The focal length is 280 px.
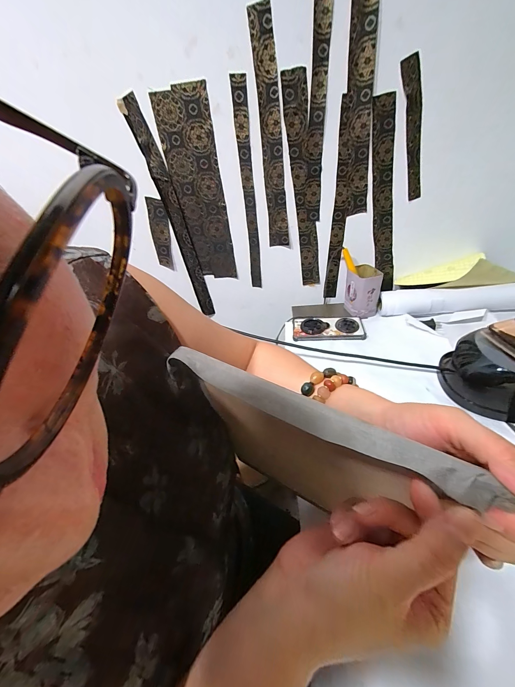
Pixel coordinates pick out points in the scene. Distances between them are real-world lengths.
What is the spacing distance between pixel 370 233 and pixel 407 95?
0.879 ft

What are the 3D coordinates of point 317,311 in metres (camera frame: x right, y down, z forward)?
(0.173, -0.096, 0.796)

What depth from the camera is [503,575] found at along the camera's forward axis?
326 mm

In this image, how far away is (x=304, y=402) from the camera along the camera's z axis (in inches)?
8.22

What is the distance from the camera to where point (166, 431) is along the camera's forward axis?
0.841 feet

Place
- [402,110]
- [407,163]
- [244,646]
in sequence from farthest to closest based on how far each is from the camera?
[407,163], [402,110], [244,646]

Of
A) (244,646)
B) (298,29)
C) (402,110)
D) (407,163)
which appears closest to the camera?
(244,646)

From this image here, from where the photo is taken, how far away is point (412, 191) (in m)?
0.606

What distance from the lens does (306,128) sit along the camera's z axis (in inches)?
21.53

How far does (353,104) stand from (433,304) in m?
0.468

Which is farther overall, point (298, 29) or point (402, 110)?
point (402, 110)

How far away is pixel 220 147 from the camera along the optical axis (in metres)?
0.578

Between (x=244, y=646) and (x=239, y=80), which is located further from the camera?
(x=239, y=80)

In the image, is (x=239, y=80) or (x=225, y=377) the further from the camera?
(x=239, y=80)

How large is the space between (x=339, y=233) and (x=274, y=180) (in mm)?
198

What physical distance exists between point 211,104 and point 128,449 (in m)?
0.635

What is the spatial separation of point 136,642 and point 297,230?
694 mm

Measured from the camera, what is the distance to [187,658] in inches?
9.34

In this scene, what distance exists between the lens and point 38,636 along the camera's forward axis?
158mm

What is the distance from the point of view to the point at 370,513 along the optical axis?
7.04 inches

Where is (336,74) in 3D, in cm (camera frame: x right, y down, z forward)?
(15.2, -51.5, 50.2)

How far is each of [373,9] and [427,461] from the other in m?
0.705

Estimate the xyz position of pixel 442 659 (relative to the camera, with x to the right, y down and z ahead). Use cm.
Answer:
(17.9, 30.3, 28.9)
